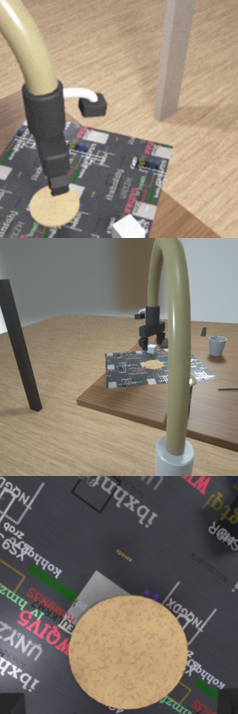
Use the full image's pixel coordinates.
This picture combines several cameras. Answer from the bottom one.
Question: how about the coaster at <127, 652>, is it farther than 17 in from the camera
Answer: Nope.

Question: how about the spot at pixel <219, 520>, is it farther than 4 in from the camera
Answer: Yep.

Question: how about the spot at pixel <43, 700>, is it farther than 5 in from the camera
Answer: Yep.

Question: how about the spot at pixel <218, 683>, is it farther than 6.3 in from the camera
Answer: Yep.

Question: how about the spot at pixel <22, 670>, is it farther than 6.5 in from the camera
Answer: Yep.

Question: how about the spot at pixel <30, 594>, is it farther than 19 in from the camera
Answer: Nope.

